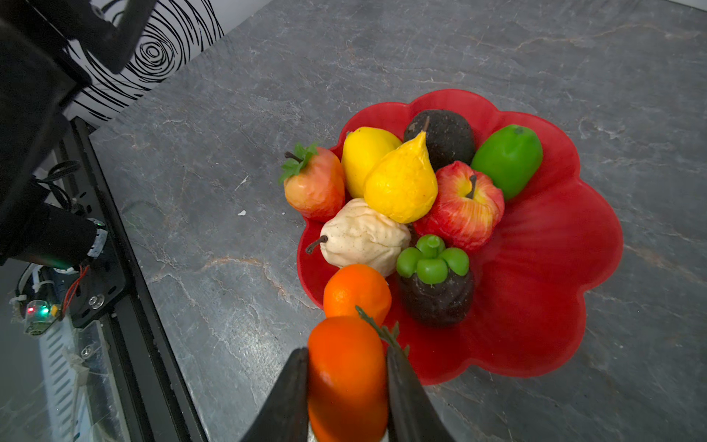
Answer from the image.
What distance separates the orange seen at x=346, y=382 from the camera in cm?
approx. 7.7 centimeters
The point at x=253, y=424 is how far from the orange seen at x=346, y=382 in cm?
approx. 2.8 centimeters
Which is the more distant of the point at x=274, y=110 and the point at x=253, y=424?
the point at x=274, y=110
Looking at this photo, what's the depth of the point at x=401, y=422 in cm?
approx. 6.4 centimeters
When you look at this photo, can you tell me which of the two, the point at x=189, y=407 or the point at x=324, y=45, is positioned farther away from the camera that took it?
the point at x=324, y=45
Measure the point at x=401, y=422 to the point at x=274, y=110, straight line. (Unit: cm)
approx. 39.6 centimeters
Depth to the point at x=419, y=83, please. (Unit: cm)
approx. 34.4 centimeters
